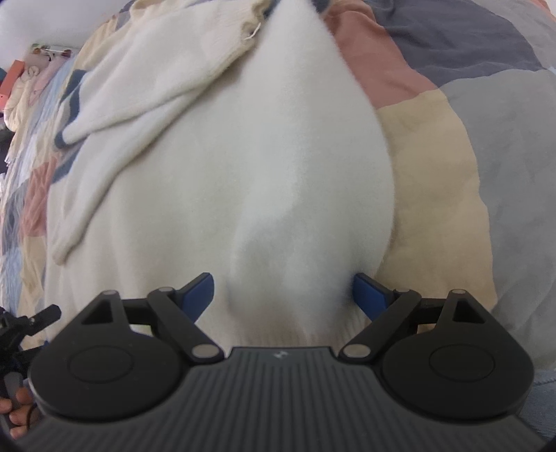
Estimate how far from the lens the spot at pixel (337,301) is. around 11.7 centimetres
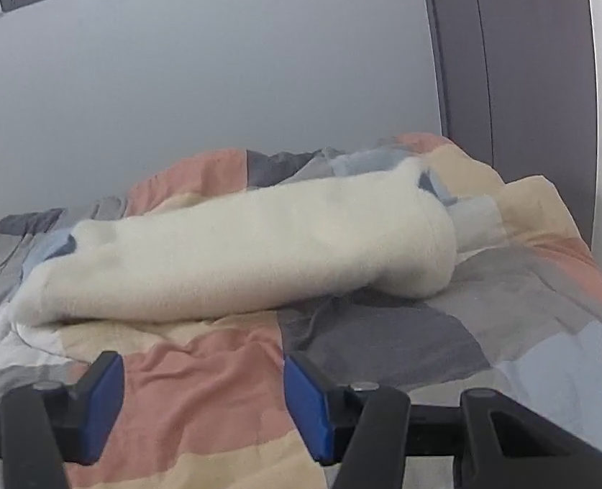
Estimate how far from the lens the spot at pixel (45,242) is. around 85.0 centimetres
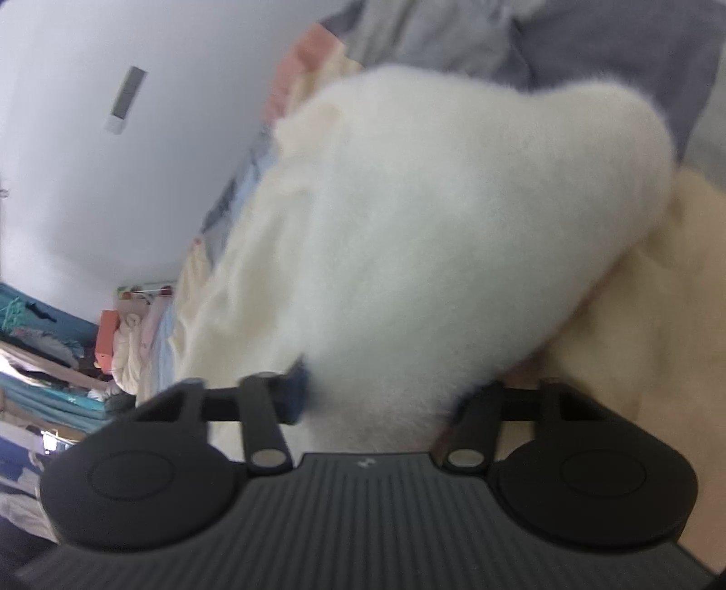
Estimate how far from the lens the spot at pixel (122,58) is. around 92.9 centimetres
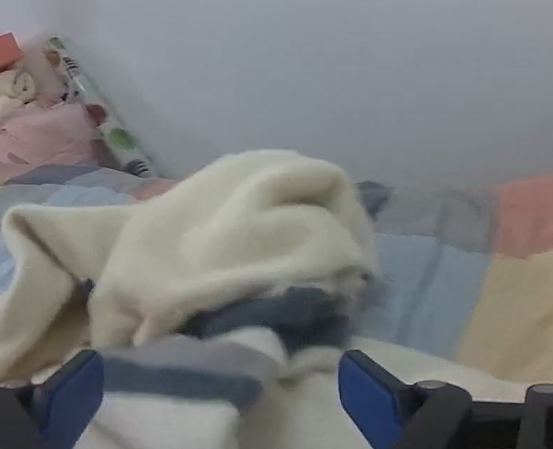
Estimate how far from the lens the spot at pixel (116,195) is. around 72.9 centimetres
